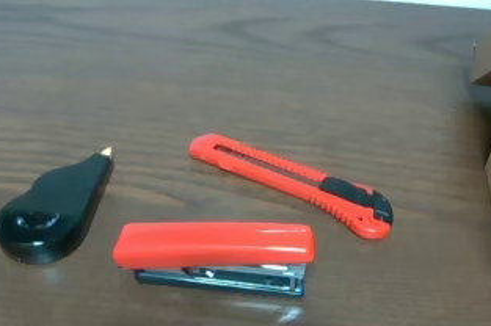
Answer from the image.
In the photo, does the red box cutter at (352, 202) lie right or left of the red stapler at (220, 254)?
Right
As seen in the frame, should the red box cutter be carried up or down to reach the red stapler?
Down
